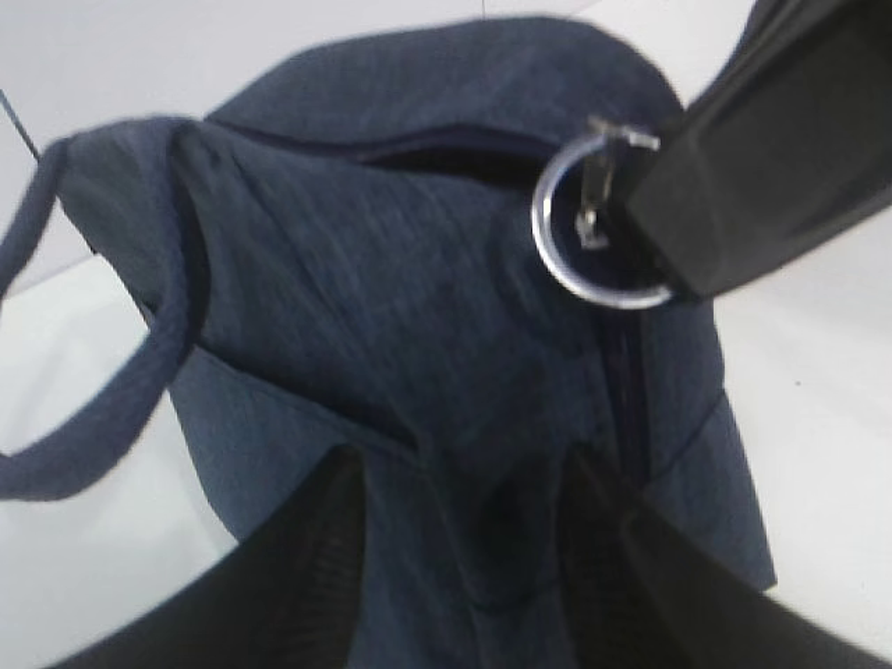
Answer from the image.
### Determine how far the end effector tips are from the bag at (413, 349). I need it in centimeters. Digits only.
2.7

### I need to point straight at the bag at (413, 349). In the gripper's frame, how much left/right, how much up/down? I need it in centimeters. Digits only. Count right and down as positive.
(-0.8, -2.4)

